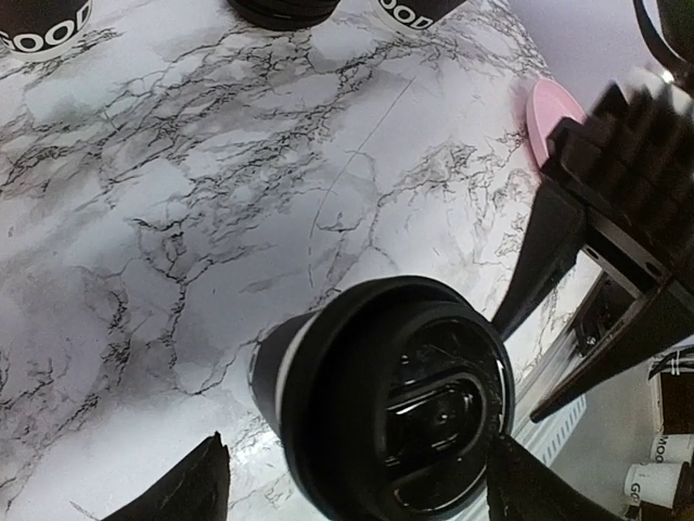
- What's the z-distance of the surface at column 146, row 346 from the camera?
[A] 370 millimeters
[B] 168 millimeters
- B
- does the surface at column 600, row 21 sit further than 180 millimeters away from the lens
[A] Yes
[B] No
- A
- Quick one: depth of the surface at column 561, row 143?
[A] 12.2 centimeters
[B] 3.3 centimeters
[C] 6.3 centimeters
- A
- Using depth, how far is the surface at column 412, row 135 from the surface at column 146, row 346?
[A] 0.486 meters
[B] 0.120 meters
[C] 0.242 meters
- C
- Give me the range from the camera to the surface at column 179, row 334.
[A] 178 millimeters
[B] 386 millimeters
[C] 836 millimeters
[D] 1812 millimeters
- A
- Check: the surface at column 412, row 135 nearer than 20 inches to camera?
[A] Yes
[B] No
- A
